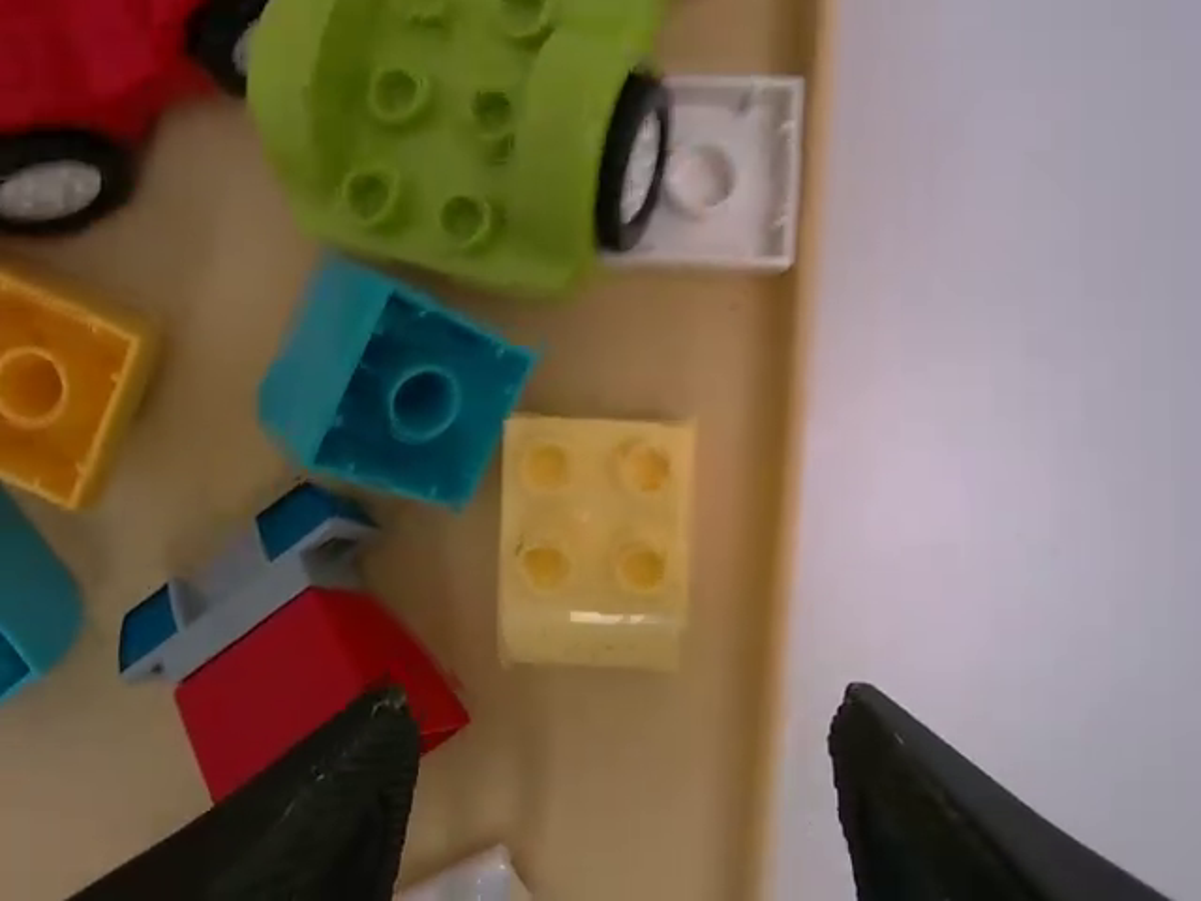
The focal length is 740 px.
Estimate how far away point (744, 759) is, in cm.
14.5
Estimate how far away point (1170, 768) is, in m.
0.148
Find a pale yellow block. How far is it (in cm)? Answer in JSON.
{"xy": [593, 488], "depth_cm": 12.5}
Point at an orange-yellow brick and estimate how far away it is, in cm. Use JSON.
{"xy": [77, 357], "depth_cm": 12.3}
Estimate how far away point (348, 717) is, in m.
0.079
